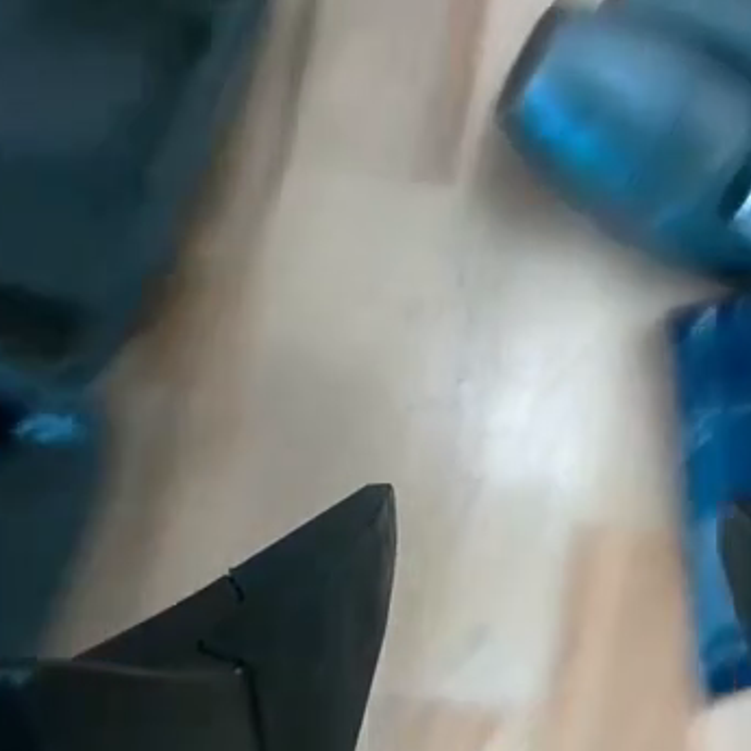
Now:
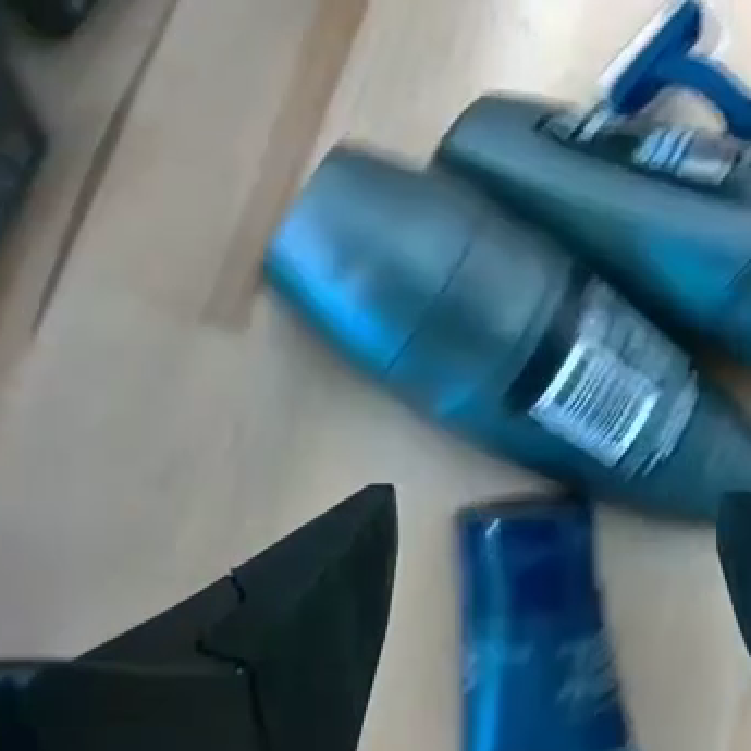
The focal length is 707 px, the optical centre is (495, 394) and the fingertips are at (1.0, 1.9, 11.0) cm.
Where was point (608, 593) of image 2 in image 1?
out of view
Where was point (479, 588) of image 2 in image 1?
[691, 379]
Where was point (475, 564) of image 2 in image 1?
[685, 359]
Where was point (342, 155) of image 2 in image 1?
[567, 13]
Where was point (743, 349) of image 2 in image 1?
out of view
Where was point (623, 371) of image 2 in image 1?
out of view
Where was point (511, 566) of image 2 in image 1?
[717, 357]
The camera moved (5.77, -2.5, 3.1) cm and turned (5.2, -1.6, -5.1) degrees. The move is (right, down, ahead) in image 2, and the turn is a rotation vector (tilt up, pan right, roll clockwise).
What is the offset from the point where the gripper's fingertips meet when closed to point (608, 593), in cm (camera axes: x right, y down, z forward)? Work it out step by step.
Same point in image 1: out of view, so can't triangulate
Depth ≈ 16.3 cm
Right of the camera = (x - centre x) · depth / focal length = (608 - 495) · 16.3 / 707 = 2.6 cm
Down from the camera = (y - centre y) · depth / focal length = (593 - 394) · 16.3 / 707 = 4.6 cm
Offset = (right, down, depth) - fingertips = (2.6, 4.6, 16.3) - (1.0, 1.9, 11.0) = (1.6, 2.7, 5.3) cm
Between the fingers? no
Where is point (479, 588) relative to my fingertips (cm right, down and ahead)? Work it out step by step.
Same point in image 1: (691, 379)
Lens distortion: small
Corrected for the turn = (691, 379) rotated by (-5.2, 1.6, 5.1) degrees = (711, 462)
Parallax in x = 711 - 479 = 232 px
Pixels from centre = 711 - 495 = 216 px
Depth = (focal length · move right - pixels from centre · move ahead) / parallax = (707 · 5.77 - 216 · 3.1) / 232 = (4079.39 - 669.6) / 232 = 3409.79 / 232 = 14.7 cm
Right of the camera = (x - centre x) · depth / focal length = (479 - 495) · 14.7 / 707 = -0.3 cm
Down from the camera = (y - centre y) · depth / focal length = (588 - 394) · 14.7 / 707 = 4.0 cm
Offset = (right, down, depth) - fingertips = (-0.3, 4.0, 14.7) - (1.0, 1.9, 11.0) = (-1.3, 2.1, 3.7) cm
Between the fingers? no
